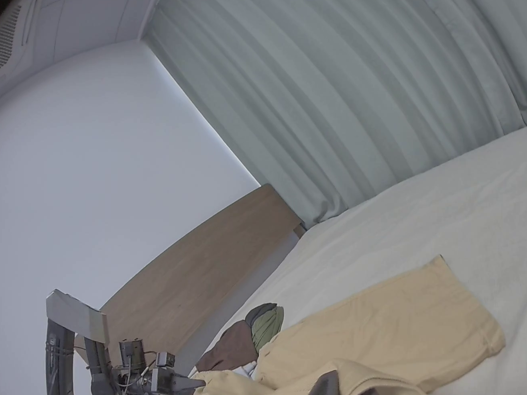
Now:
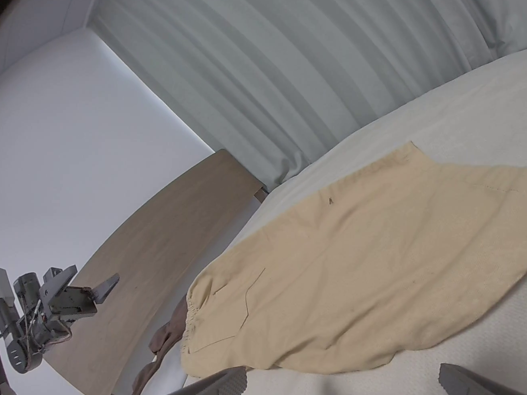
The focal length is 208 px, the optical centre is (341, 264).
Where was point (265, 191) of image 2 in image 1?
[304, 227]
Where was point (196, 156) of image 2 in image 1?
[242, 188]
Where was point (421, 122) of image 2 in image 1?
[453, 207]
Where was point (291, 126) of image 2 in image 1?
[333, 172]
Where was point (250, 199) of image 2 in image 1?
[289, 233]
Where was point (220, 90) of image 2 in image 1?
[270, 131]
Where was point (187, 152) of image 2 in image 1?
[233, 182]
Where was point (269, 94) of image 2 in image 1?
[316, 141]
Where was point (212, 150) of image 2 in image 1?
[258, 183]
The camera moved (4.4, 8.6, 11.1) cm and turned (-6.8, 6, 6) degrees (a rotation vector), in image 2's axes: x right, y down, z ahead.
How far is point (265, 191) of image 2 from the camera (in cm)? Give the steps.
Match in image 1: (304, 227)
Lens distortion: too large to triangulate
Depth ≈ 134.9 cm
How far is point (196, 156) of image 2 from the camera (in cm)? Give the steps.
Match in image 1: (242, 188)
Lens distortion: too large to triangulate
Depth ≈ 108.1 cm
